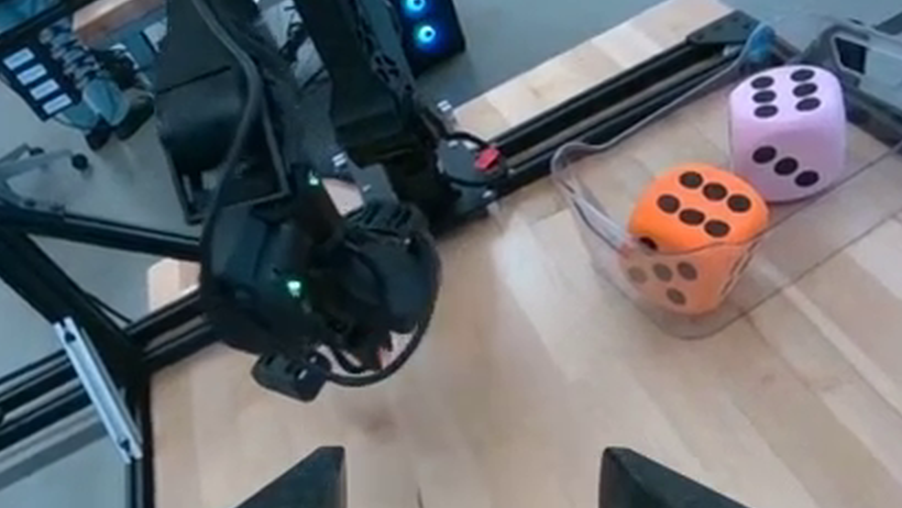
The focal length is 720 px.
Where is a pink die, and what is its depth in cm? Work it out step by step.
Location: (786, 104)
Edge pixels: (788, 67), (788, 199)
Span in the image = 199 - 67 = 132 px
Real span ≈ 10.6 cm
Distance = focal length × real span / span in the image = 720 × 10.6 / 132 = 57.8 cm
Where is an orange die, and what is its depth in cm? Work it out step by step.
Location: (698, 218)
Edge pixels: (651, 302), (726, 172)
Span in the image = √((726 - 651)² + (302 - 172)²) = 150 px
Real span ≈ 10.7 cm
Distance = focal length × real span / span in the image = 720 × 10.7 / 150 = 51.4 cm
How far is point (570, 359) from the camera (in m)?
0.581
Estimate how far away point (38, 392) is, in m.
0.787
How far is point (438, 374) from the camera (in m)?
0.621
